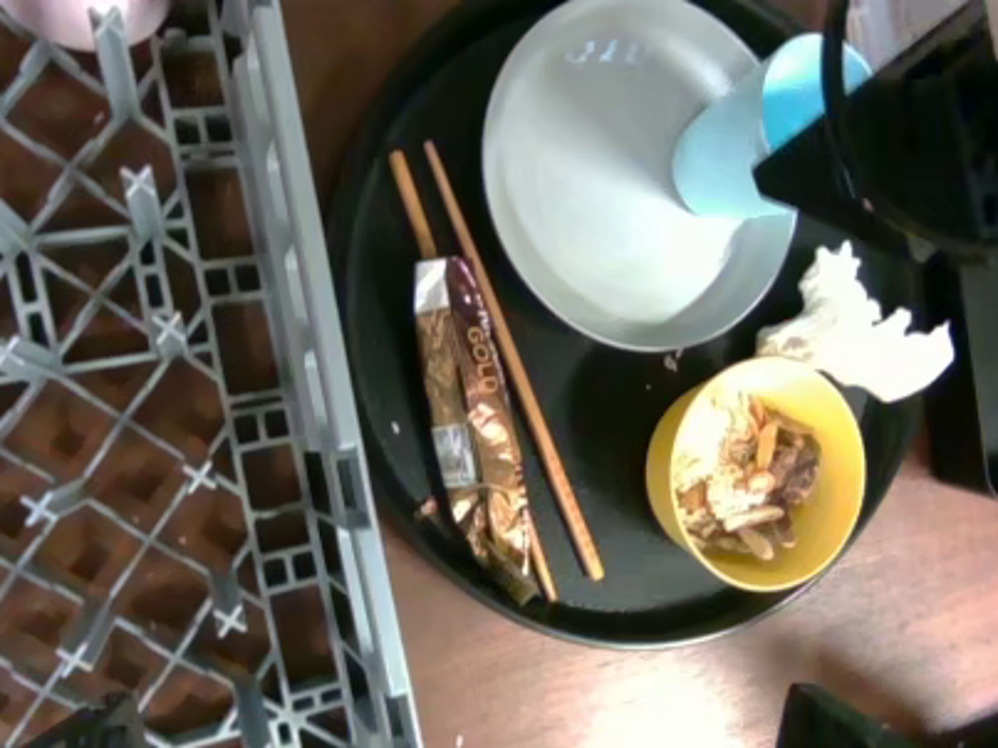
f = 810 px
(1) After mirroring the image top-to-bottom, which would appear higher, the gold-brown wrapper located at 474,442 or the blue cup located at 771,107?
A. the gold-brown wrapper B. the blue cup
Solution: A
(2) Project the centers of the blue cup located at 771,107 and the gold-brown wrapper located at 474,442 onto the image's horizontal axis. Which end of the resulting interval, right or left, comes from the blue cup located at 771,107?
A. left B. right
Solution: B
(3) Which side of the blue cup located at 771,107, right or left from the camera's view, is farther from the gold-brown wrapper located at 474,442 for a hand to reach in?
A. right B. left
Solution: A
